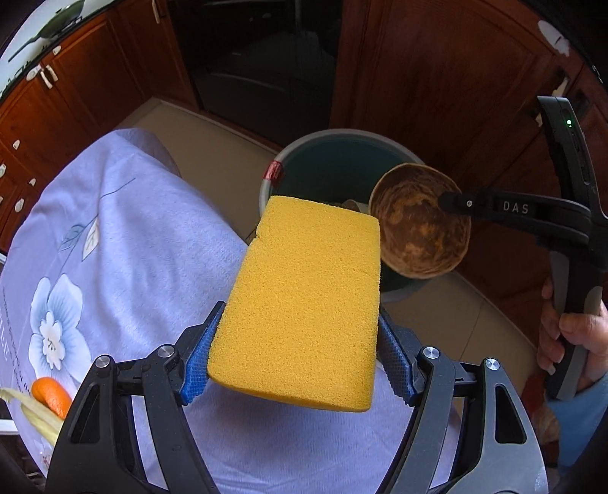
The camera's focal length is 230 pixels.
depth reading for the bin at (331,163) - 334 millimeters
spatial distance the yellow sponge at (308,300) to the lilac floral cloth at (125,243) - 174 millimeters
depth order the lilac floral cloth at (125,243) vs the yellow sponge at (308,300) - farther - the lilac floral cloth
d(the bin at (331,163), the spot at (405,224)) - 173 millimeters
